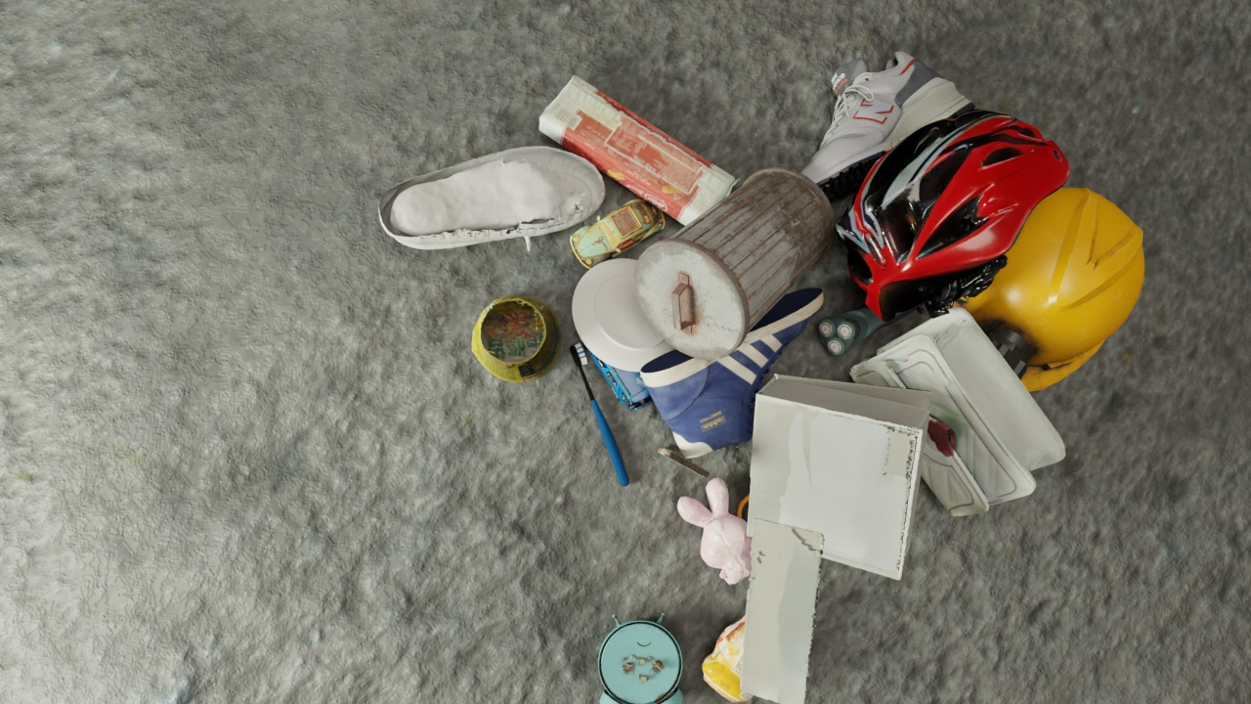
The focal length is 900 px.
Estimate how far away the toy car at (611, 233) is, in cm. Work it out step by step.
Endpoints: (573, 255), (658, 209)
True size ≈ 10.8 cm
Size in the image = sqrt((658 - 573)^2 + (255 - 209)^2) = 97 px
Distance = focal length * true size / size in the image = 900 * 10.8 / 97 = 100.2 cm
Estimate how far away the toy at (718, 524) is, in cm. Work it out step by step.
Endpoints: (689, 497), (734, 584)
True size ≈ 10.8 cm
Size in the image = sqrt((734 - 689)^2 + (584 - 497)^2) = 98 px
Distance = focal length * true size / size in the image = 900 * 10.8 / 98 = 99.2 cm
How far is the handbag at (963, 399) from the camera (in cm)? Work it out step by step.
Endpoints: (905, 332), (1022, 497)
True size ≈ 21.5 cm
Size in the image = sqrt((1022 - 905)^2 + (497 - 332)^2) = 202 px
Distance = focal length * true size / size in the image = 900 * 21.5 / 202 = 95.8 cm
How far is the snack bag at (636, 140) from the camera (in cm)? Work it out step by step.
Endpoints: (553, 99), (716, 204)
True size ≈ 21.8 cm
Size in the image = sqrt((716 - 553)^2 + (204 - 99)^2) = 194 px
Distance = focal length * true size / size in the image = 900 * 21.8 / 194 = 101.1 cm
